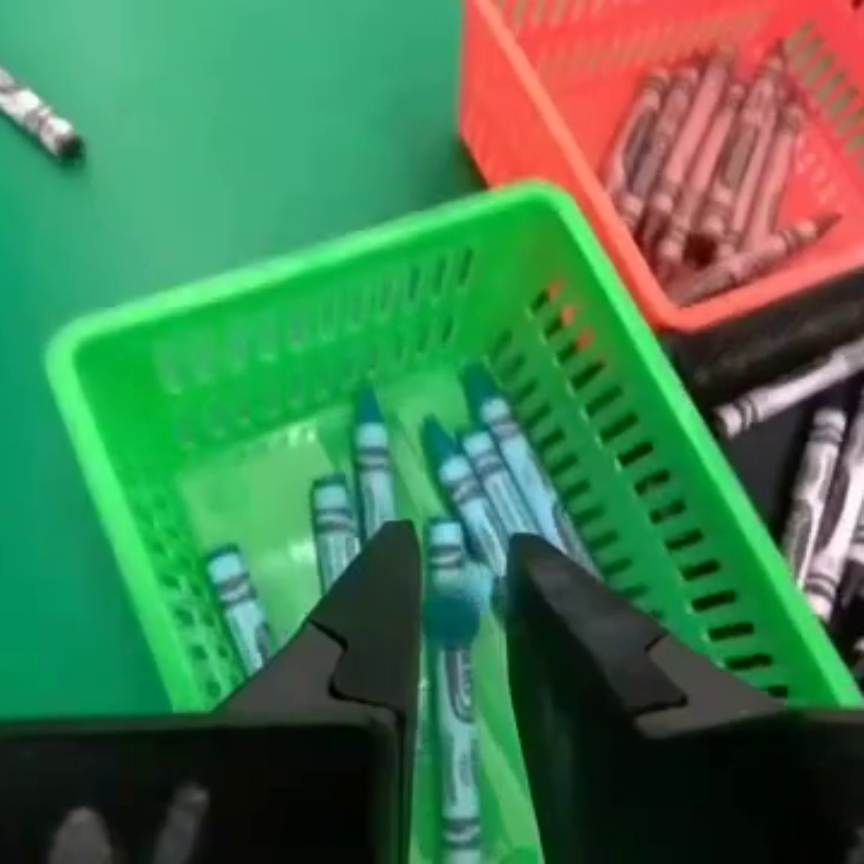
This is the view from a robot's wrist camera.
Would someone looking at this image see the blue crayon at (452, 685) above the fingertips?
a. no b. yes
a. no
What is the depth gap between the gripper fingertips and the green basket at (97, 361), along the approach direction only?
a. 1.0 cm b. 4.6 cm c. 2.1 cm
b. 4.6 cm
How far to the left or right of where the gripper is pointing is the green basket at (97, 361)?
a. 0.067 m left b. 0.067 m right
a. 0.067 m left
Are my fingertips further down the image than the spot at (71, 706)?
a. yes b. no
b. no
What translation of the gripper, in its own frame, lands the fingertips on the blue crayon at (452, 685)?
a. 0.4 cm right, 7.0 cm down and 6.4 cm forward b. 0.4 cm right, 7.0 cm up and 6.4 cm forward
a. 0.4 cm right, 7.0 cm down and 6.4 cm forward
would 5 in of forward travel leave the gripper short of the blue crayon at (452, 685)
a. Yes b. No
b. No
